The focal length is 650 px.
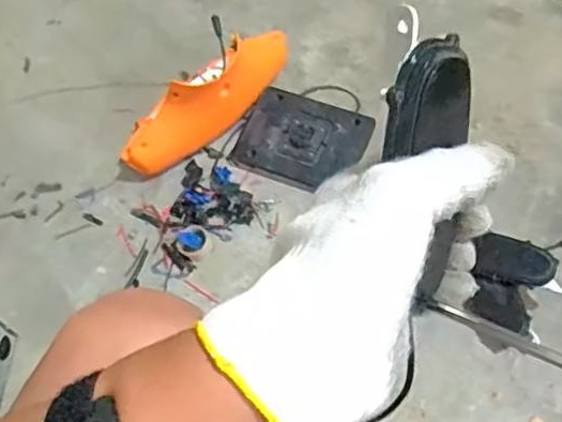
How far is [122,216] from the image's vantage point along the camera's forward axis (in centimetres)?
89.9

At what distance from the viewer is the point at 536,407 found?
2.451ft

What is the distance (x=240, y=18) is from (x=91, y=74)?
0.250 meters

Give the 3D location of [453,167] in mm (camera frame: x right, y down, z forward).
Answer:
(71, -18, 265)

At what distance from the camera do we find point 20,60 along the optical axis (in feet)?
3.348

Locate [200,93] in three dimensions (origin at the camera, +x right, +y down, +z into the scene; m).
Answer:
(-0.108, -0.158, 0.871)

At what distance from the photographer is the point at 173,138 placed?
2.948 feet

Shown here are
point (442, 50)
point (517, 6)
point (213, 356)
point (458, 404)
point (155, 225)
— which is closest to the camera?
point (213, 356)

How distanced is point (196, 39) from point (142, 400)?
34.20 inches

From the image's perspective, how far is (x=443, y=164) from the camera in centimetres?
26.5

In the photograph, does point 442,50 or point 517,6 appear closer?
point 442,50

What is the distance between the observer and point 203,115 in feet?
2.943

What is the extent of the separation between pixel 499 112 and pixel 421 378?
0.393 meters

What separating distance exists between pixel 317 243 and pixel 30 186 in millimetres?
777

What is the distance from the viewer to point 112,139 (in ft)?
3.173

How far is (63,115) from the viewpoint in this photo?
97.0cm

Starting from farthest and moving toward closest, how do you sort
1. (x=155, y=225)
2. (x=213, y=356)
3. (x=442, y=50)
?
(x=155, y=225) > (x=442, y=50) > (x=213, y=356)

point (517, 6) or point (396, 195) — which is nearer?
point (396, 195)

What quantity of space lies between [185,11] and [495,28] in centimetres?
48.8

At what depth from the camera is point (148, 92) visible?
1.015 meters

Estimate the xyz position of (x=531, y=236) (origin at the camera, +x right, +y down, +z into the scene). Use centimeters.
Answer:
(32.4, 3.3, 82.4)

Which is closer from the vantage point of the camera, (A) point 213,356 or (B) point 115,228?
(A) point 213,356

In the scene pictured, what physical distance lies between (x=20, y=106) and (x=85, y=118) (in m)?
0.095
